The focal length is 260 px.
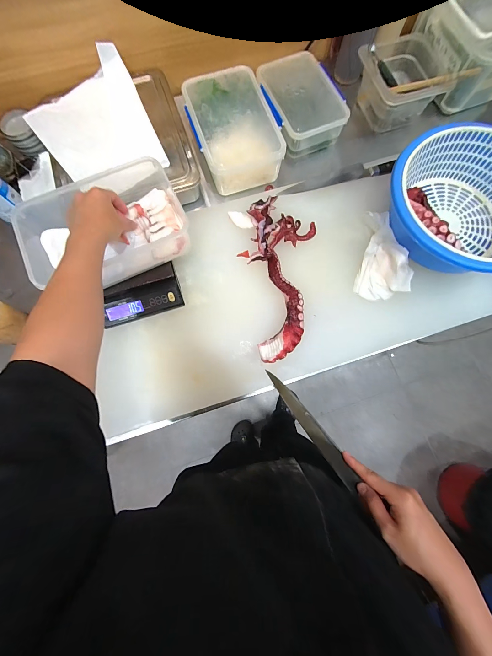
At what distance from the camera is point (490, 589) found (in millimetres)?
677

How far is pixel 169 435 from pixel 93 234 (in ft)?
3.56

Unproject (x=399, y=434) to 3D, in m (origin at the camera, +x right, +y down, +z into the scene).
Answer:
(0.762, 0.527, 1.296)

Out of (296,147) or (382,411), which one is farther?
(382,411)

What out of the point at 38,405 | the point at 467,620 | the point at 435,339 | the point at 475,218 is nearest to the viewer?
the point at 38,405

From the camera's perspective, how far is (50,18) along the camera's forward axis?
492 millimetres

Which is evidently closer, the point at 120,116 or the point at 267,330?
the point at 267,330

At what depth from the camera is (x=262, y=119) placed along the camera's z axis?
0.55 meters

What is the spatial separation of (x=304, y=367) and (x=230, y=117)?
52.8 centimetres

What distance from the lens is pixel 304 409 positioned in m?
0.43

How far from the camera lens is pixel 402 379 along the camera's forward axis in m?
1.34

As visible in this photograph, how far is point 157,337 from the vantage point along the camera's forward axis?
0.50 meters

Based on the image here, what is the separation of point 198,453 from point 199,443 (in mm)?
41

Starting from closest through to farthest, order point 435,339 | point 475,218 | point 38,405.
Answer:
point 38,405 → point 475,218 → point 435,339

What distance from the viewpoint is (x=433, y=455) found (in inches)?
50.25

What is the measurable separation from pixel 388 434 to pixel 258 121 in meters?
1.40

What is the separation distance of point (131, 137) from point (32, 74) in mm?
253

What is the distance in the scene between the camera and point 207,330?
50.3 centimetres

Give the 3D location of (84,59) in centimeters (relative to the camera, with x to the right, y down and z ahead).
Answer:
(-34.5, -57.3, 55.9)

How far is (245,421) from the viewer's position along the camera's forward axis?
1.28m

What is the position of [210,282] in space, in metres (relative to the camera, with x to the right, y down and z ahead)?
(-0.071, -0.091, 0.516)

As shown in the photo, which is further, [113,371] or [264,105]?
[264,105]

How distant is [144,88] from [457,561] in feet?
3.18
